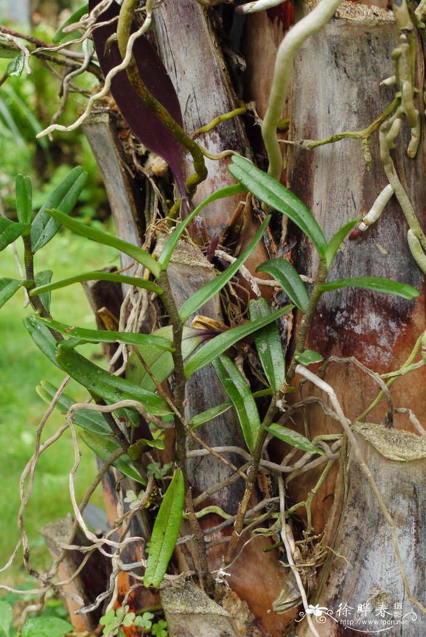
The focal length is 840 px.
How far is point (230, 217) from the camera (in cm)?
57.1
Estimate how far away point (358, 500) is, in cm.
51.5
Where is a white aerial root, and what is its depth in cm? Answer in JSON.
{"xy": [377, 208], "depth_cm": 51.1}
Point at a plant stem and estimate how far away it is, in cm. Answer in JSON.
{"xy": [179, 423], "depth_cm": 51.7}
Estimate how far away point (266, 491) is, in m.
0.59
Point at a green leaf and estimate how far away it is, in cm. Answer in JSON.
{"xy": [108, 335], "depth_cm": 46.9}
